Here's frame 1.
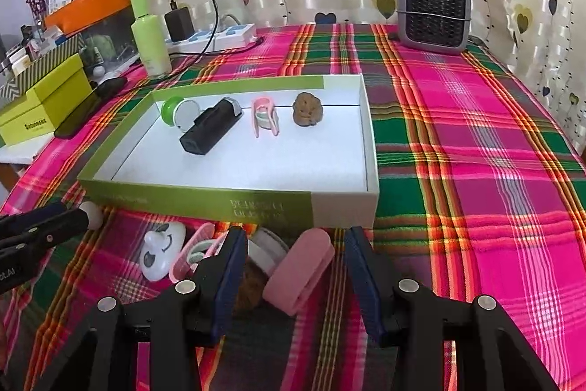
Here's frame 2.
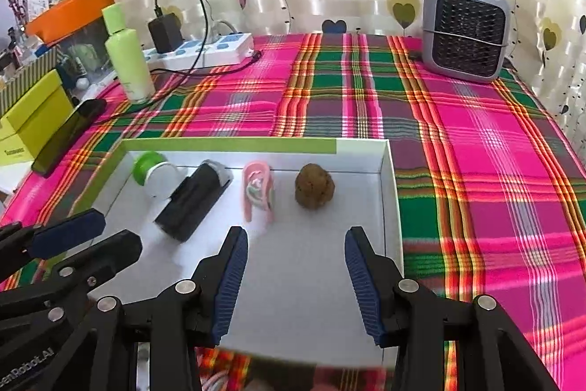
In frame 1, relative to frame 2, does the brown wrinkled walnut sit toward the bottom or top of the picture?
top
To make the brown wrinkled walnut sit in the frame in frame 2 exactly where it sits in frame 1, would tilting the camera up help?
no
